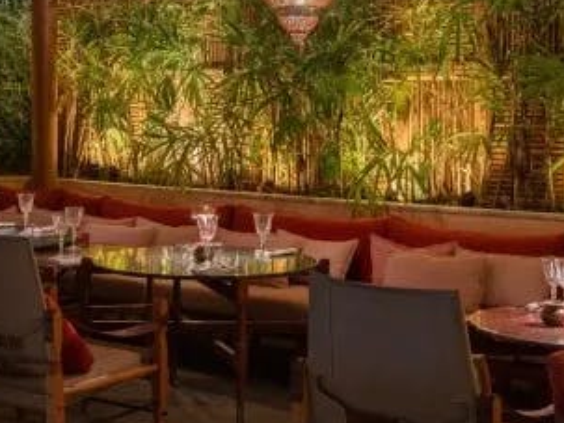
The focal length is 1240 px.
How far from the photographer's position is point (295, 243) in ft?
22.0

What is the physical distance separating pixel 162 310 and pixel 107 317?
176cm

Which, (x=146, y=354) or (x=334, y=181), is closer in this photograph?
(x=146, y=354)

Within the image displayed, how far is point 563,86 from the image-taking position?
6.26m

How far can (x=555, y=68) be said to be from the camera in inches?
247

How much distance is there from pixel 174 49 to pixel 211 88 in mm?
365

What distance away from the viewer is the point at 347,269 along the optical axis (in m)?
6.59

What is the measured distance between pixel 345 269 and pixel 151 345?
1797mm

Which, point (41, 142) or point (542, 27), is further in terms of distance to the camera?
point (41, 142)

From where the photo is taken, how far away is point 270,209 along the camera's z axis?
7588mm

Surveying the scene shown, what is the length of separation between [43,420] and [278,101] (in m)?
2.83

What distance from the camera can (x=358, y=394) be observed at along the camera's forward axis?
3.43 m

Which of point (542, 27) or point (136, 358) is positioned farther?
point (542, 27)

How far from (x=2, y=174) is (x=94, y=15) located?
155 centimetres

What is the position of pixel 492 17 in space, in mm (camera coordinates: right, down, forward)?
(1142, -1052, 6742)

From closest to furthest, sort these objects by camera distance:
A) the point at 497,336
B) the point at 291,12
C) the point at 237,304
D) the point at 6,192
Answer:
the point at 497,336 → the point at 237,304 → the point at 291,12 → the point at 6,192

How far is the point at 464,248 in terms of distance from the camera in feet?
21.1

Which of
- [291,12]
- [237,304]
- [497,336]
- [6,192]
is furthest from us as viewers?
[6,192]

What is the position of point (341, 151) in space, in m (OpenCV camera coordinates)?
(0.35, -0.35, 7.33)

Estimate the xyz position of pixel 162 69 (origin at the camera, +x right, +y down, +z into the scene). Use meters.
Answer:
(-0.79, -0.93, 8.14)

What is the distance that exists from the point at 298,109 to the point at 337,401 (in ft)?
13.6

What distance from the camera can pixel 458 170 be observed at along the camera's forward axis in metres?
7.13

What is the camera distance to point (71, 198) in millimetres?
8425
